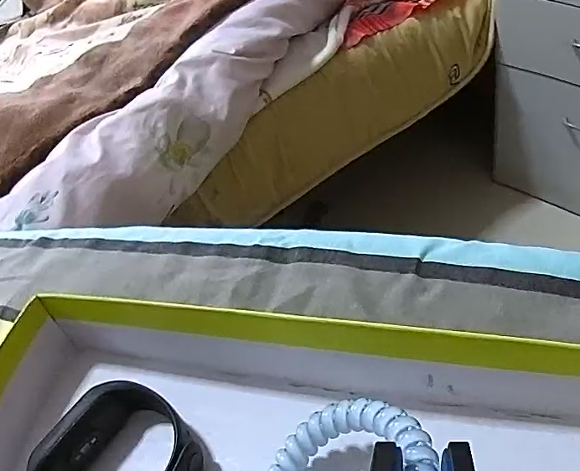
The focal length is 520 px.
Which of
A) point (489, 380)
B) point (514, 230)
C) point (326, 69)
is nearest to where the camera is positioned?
point (489, 380)

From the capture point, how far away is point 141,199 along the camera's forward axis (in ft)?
1.670

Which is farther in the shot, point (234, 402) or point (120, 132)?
point (120, 132)

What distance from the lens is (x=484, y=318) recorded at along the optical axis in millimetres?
169

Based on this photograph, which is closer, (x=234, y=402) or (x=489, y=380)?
(x=489, y=380)

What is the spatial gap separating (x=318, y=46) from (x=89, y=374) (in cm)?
60.1

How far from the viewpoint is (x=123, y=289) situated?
23.1 cm

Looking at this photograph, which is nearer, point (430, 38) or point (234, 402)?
point (234, 402)

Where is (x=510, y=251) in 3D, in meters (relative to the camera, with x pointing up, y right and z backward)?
(-0.005, 0.086, -0.190)

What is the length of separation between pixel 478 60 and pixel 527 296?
2.506ft

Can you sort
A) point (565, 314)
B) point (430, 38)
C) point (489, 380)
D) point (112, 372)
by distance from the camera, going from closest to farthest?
point (489, 380) < point (565, 314) < point (112, 372) < point (430, 38)

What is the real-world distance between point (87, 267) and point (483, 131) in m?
1.065

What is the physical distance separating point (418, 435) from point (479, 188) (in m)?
0.948

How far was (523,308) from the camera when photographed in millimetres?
168

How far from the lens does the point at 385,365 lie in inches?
5.77

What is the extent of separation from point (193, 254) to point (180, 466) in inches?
4.34

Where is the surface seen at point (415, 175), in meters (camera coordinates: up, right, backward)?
(0.130, 0.258, -1.064)

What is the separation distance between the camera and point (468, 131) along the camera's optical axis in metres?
1.137

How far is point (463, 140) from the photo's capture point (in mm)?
1122

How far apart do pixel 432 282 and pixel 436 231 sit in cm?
77.5

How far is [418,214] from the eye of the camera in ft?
3.197

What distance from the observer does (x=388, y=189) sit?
1048mm

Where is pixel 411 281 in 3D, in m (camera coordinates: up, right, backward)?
(-0.017, 0.045, -0.190)
